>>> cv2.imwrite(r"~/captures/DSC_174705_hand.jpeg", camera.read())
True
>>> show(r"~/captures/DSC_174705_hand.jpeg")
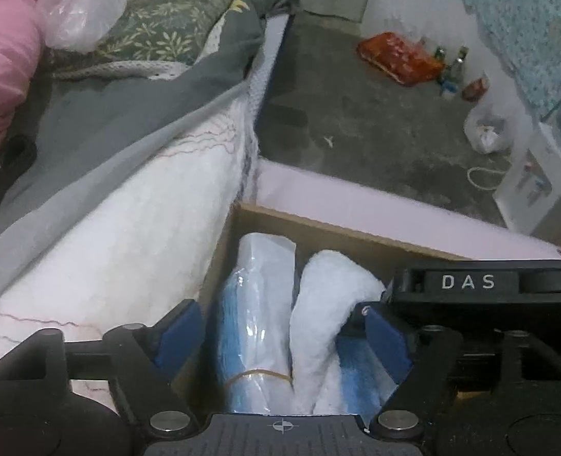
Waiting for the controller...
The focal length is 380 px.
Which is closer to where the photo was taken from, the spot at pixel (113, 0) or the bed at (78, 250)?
the bed at (78, 250)
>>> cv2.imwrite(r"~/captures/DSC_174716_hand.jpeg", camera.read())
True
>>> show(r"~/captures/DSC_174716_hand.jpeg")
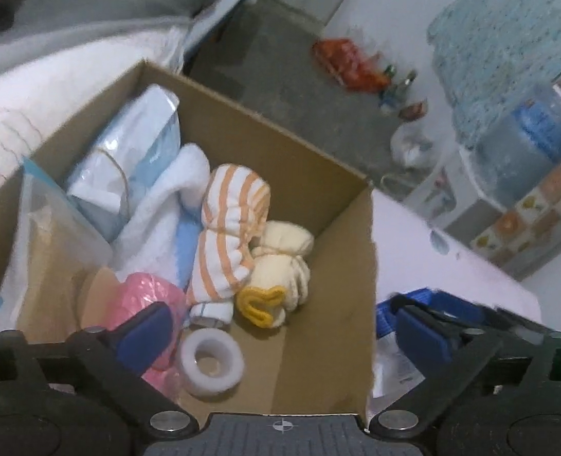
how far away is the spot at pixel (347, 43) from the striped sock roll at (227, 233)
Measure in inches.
78.1 inches
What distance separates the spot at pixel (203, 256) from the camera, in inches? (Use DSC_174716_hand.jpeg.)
10.8 inches
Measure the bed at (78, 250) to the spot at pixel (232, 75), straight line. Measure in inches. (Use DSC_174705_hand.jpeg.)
11.6 inches
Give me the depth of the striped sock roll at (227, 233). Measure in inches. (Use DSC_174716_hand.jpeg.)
11.1 inches
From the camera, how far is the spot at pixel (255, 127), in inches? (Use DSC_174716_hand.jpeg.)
11.6 inches
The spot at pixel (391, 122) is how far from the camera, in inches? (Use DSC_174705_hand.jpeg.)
57.2 inches
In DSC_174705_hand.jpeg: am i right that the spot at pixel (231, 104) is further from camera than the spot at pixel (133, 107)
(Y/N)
Y
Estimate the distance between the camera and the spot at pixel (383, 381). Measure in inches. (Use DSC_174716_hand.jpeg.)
11.6 inches
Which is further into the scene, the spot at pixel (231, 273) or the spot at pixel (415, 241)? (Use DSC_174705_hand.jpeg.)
the spot at pixel (415, 241)
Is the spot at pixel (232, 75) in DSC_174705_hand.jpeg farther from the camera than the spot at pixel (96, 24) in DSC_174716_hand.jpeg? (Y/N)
Y
